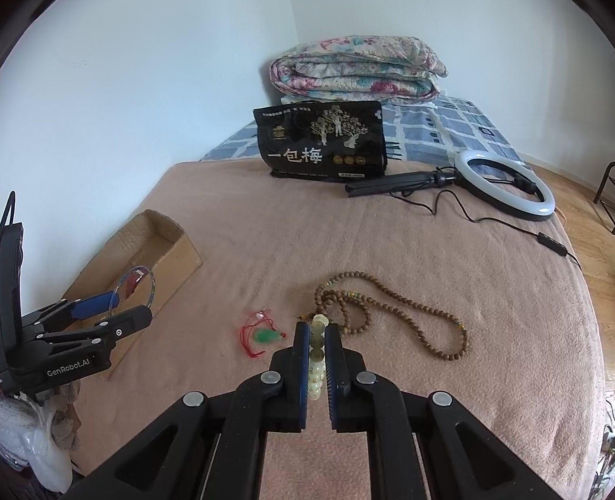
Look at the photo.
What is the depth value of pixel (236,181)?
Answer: Around 50.6 cm.
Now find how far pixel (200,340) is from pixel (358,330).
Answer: My estimate is 18.2 cm.
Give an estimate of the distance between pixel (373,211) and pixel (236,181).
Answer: I'd say 30.1 cm.
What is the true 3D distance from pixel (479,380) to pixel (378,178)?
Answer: 33.6 cm
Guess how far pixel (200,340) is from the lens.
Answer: Roughly 25.9 cm from the viewpoint.
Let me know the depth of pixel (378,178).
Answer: I'd estimate 39.5 cm.
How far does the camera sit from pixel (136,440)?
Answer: It's about 4.0 cm away.
